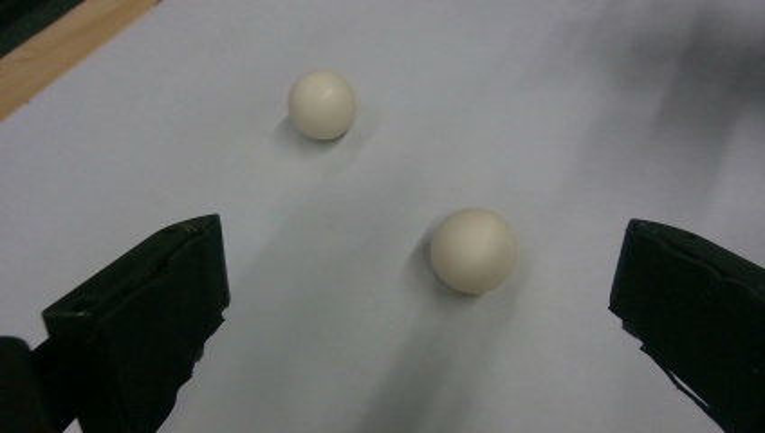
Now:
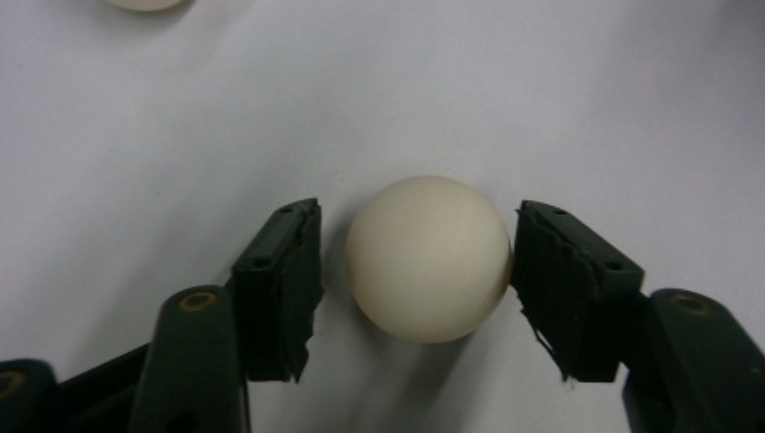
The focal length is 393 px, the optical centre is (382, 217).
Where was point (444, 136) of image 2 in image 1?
[482, 195]
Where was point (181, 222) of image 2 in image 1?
[341, 242]
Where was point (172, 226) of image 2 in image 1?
[336, 244]
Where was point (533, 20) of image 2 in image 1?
[532, 130]
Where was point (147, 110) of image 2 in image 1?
[322, 188]
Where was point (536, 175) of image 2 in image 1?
[539, 215]
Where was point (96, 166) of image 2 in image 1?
[298, 216]
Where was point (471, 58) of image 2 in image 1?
[496, 153]
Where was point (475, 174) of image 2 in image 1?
[501, 215]
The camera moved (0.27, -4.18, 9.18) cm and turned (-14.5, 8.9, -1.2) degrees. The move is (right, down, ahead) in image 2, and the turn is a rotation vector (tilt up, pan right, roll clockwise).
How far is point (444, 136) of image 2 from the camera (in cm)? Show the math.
Match in image 1: (482, 195)
Lens distortion: small
Corrected for the turn = (482, 195) rotated by (14.5, -8.9, 1.2) degrees = (423, 95)
Disparity in y = 95 - 136 = -41 px
Pixels from centre = 95 - 217 = -122 px
Depth = (focal length · move down - pixels from centre · move ahead) / disparity = (393 · (-4.18) - (-122) · 9.18) / (-41) = (-1642.74 - (-1119.96)) / (-41) = -522.78 / (-41) = 12.8 cm
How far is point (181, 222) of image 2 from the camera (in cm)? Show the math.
Match in image 1: (341, 242)
Lens distortion: small
Corrected for the turn = (341, 242) rotated by (14.5, -8.9, 1.2) degrees = (277, 139)
Disparity in x = 277 - 181 = 96 px
Pixels from centre = 277 - 382 = -105 px
Depth = (focal length · move right - pixels from centre · move ahead) / disparity = (393 · 0.27 - (-105) · 9.18) / 96 = (106.11 - (-963.9)) / 96 = 1070.01 / 96 = 11.1 cm
